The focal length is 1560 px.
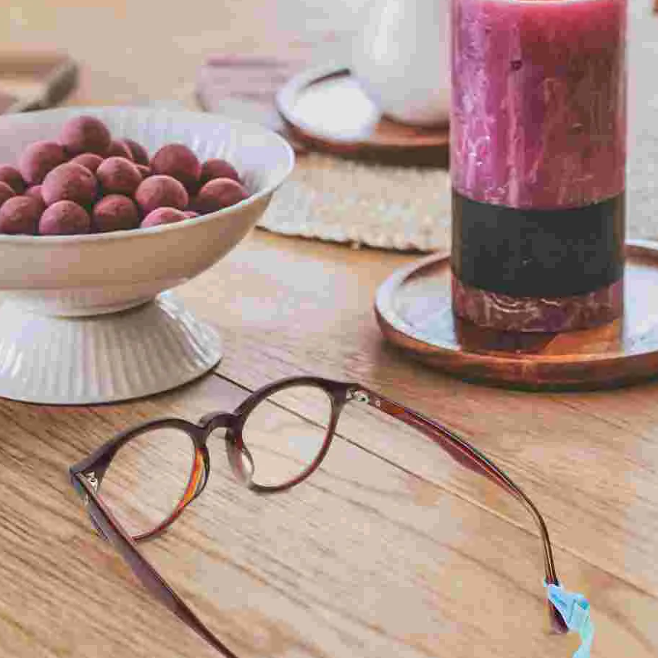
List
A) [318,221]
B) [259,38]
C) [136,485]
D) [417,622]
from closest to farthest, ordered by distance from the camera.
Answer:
1. [417,622]
2. [136,485]
3. [318,221]
4. [259,38]

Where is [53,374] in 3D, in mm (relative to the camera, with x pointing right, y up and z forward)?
(-139, -23, 801)

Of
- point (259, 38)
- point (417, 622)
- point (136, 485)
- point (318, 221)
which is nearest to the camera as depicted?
point (417, 622)

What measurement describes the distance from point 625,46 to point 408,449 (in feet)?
0.77

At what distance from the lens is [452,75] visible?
0.81 metres

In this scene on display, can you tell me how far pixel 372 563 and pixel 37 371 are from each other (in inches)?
9.4

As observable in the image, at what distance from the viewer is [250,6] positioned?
154 centimetres

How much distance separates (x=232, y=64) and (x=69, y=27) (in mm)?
225

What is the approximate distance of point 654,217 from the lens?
0.99 meters

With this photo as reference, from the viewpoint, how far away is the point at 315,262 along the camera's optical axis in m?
0.97

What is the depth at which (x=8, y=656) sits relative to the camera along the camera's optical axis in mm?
593

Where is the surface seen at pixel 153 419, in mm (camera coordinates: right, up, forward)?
(-83, -43, 749)

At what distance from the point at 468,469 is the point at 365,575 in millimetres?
97

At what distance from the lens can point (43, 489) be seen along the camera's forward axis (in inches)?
28.1

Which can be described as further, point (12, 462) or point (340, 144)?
point (340, 144)

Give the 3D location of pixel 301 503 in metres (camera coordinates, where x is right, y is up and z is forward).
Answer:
(-0.01, -0.08, 0.70)

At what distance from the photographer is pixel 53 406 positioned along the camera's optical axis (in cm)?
79

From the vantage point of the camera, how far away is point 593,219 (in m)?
0.80

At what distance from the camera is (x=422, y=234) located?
99cm

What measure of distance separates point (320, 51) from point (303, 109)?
19 cm

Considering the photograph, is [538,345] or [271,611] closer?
[271,611]

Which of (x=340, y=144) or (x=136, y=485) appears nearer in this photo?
(x=136, y=485)

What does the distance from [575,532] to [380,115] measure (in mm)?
581
